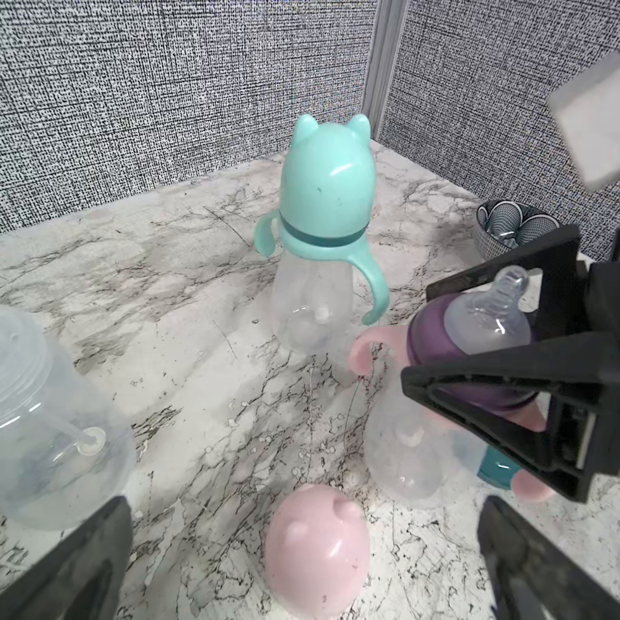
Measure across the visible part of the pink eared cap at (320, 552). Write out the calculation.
Physical size ≈ 6.0 cm
Edge pixels: (264, 552), (370, 552)
Size in the image = 370 - 264 = 106 px
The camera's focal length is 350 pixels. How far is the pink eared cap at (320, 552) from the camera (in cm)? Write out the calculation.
Distance = focal length * physical size / size in the image = 350 * 6.0 / 106 = 19.8 cm
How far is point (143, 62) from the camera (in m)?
0.434
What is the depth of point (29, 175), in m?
0.413
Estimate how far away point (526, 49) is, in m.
0.507
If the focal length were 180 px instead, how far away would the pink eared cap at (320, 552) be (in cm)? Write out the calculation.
Distance = focal length * physical size / size in the image = 180 * 6.0 / 106 = 10.2 cm
